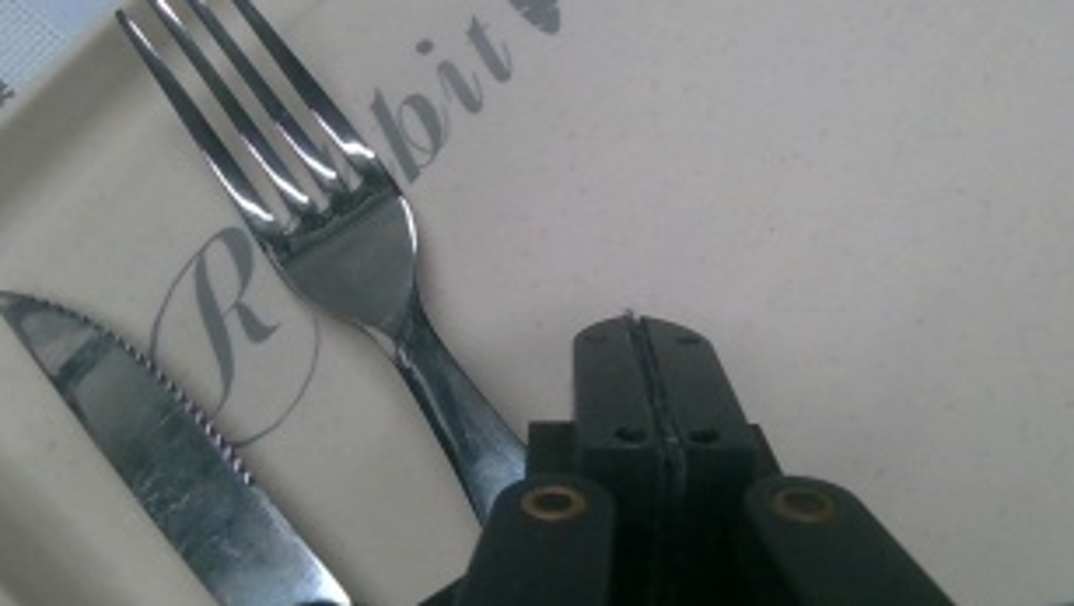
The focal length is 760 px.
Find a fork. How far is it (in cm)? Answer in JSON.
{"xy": [337, 243], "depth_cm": 12.5}
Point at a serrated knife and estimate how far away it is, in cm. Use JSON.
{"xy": [176, 464], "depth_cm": 11.6}
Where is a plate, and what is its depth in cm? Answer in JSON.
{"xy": [893, 148], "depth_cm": 12.4}
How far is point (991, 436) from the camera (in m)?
0.112
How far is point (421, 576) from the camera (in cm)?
11.1
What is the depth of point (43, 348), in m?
0.121
